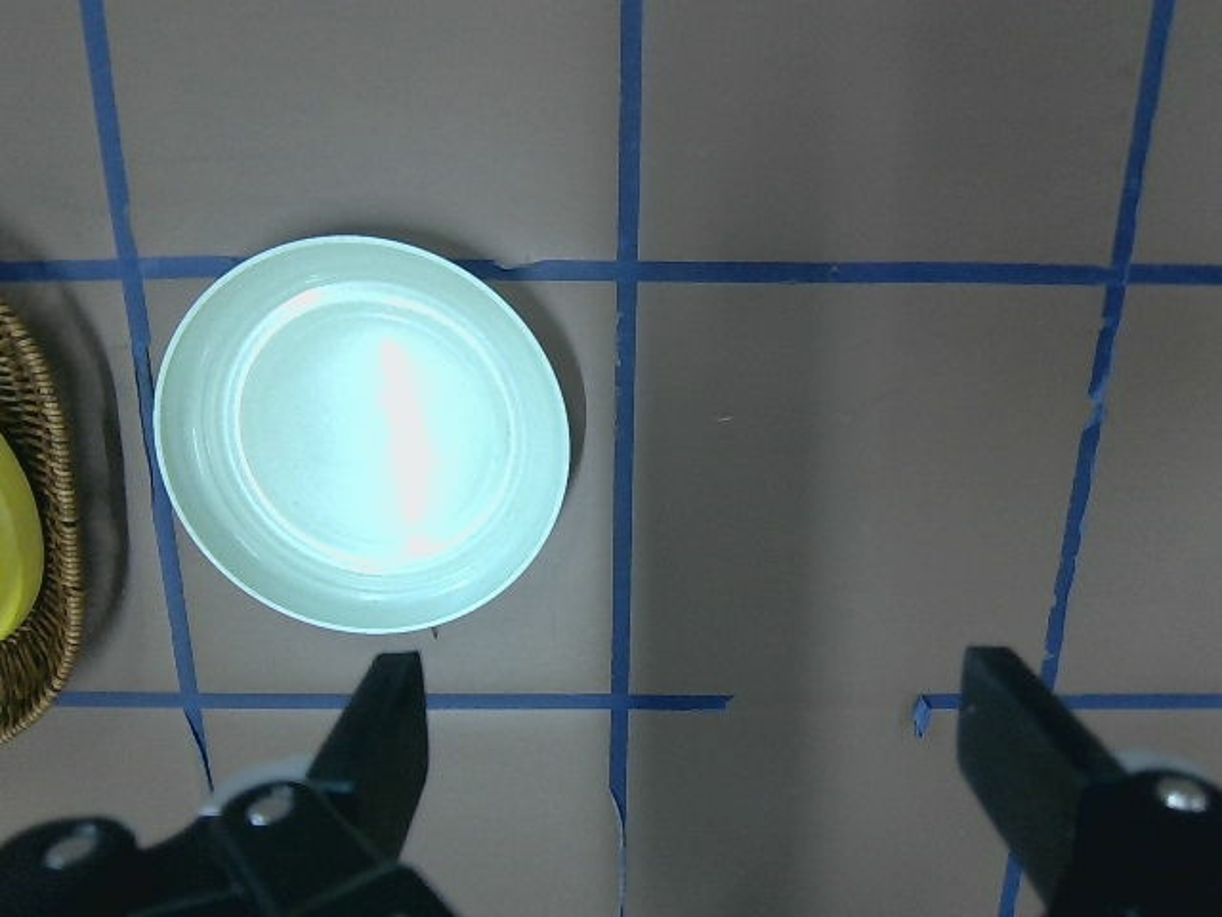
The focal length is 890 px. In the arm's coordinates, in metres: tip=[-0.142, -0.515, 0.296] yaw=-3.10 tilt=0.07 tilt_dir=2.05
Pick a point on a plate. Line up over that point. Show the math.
Plate: pixel (361, 430)
Spot straight below the gripper: (644, 374)
Gap right in the picture ≈ -0.142 m
Gap up in the picture ≈ -0.024 m
Picture right, in the arm's axes = (cos(yaw), sin(yaw)) = (cos(-3.10), sin(-3.10)) = (-0.999, -0.042)
Picture up, in the arm's axes = (-sin(yaw), cos(yaw)) = (0.042, -0.999)
Move = gap right × picture right + gap up × picture up = -0.142 × (-0.999, -0.042) + (-0.024) × (0.042, -0.999) = (0.141, 0.030) m
Target = tip + move = (-0.142, -0.515) + (0.141, 0.030) = (-0.001, -0.485) m
Distance to move = √(0.141² + 0.030²) = 0.144 m
Lined up already (within 0.02 m)? 0.144 ≥ 0.02, so no
